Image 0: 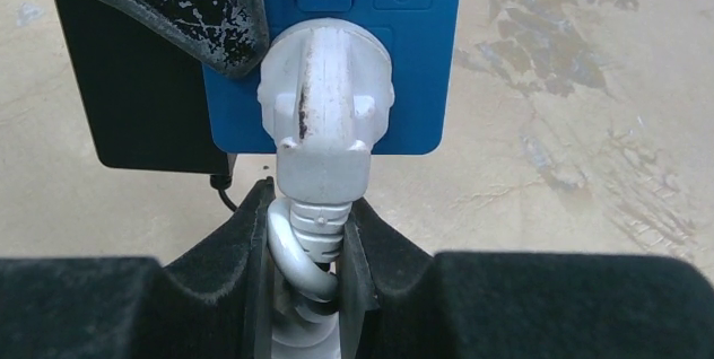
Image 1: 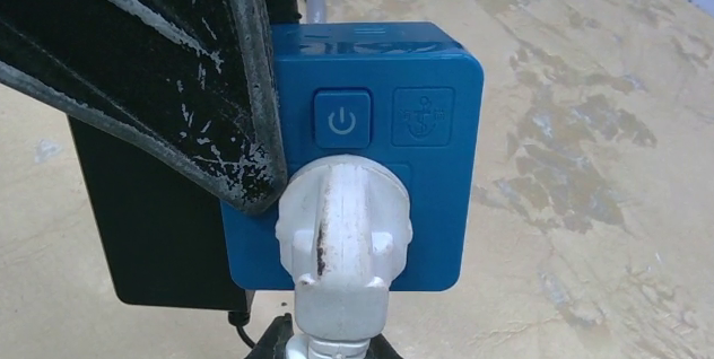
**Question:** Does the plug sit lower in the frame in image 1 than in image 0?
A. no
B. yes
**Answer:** B

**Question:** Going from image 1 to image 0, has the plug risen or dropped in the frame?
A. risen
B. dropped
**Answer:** A

